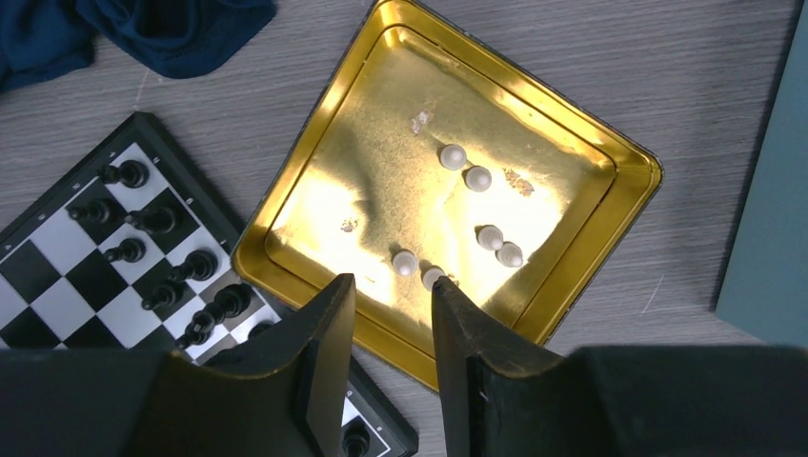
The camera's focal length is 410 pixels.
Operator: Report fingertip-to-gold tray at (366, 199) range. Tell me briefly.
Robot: 121 millimetres from the fingertips.
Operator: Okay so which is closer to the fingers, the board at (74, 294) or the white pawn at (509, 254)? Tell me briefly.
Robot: It's the white pawn.
